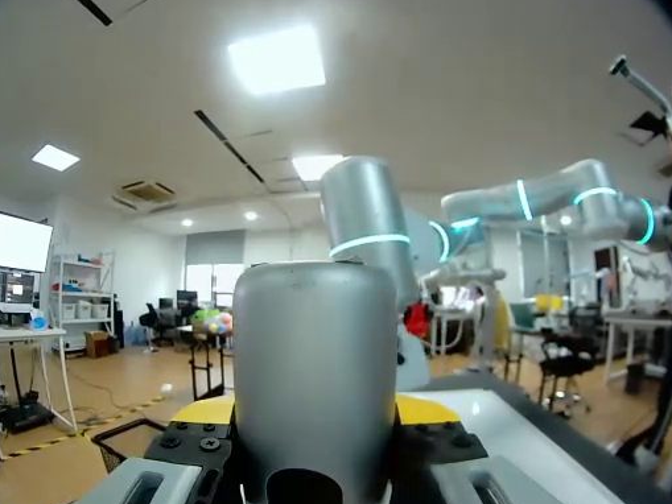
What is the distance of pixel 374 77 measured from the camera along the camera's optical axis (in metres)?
1.88

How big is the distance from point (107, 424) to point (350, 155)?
11.667ft

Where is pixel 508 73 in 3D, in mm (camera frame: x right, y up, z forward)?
(1378, 1454, 1564)

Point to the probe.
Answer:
(314, 399)

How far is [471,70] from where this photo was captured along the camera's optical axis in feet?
5.42

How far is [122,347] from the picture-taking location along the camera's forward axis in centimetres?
357.1

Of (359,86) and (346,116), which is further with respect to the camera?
(346,116)

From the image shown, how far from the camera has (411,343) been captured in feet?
0.94

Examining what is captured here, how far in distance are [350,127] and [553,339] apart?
256.5 centimetres

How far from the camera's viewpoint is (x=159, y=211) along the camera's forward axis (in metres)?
4.23

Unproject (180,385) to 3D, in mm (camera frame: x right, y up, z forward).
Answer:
(-1699, -1438, 2455)

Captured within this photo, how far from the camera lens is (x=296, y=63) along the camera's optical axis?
1.63 m

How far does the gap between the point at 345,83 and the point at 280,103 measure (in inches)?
23.18

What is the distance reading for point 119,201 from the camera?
357.2 cm

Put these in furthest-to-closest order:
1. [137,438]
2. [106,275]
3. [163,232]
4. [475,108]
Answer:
1. [163,232]
2. [106,275]
3. [475,108]
4. [137,438]

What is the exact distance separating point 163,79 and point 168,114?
1.567 ft

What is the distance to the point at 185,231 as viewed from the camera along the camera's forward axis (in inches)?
205.67
